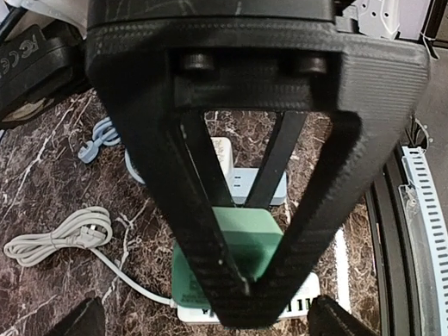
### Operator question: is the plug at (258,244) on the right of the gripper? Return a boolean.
True

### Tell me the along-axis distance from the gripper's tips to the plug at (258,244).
That'd be 11 mm.

